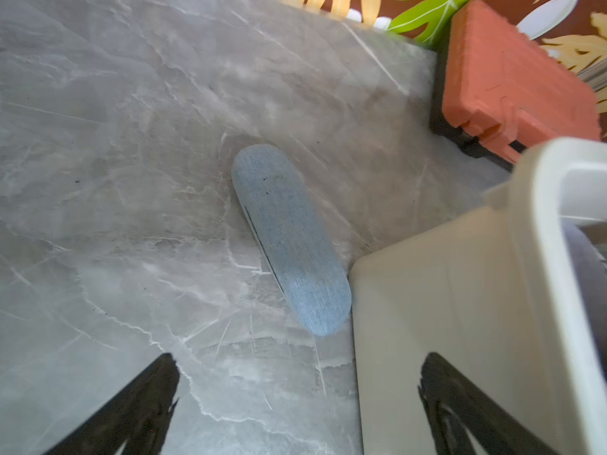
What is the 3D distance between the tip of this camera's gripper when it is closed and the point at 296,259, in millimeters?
111

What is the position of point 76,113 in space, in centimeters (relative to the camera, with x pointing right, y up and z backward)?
(-18.3, 8.6, -20.1)

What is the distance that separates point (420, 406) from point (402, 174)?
22.6 centimetres

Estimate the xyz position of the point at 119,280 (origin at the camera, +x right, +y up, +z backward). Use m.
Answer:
(-0.137, -0.037, -0.187)

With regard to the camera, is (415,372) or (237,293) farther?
(237,293)

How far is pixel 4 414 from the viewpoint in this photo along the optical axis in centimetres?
15.3

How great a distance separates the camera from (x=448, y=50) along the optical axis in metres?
0.356

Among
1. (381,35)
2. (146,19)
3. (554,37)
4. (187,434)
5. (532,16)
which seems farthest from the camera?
(554,37)

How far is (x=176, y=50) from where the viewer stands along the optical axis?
0.242 m

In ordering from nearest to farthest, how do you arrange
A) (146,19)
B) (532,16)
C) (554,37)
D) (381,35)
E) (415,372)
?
(415,372), (146,19), (381,35), (532,16), (554,37)

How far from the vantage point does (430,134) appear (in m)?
0.343

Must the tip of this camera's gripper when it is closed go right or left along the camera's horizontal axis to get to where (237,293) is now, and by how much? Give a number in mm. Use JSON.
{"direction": "left", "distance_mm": 54}

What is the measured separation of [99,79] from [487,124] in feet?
1.329

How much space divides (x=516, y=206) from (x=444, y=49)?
15.02 inches

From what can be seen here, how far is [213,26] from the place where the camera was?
26.3 cm

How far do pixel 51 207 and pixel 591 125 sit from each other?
65.3 centimetres

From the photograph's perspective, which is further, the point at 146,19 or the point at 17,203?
the point at 146,19

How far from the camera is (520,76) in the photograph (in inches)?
13.52

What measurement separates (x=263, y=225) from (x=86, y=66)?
0.198 metres

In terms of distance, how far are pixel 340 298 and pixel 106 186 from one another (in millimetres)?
206

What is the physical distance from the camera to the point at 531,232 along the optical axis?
88mm

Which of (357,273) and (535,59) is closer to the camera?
(357,273)

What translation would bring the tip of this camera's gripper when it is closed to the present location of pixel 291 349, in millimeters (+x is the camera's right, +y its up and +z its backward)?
(-9, -49, -125)

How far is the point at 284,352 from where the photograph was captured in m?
0.218

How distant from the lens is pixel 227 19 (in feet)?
0.886

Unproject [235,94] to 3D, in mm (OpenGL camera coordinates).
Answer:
(-69, 126, -254)

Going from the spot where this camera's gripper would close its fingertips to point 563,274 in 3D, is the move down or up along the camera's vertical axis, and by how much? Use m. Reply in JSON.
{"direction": "up", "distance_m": 0.035}
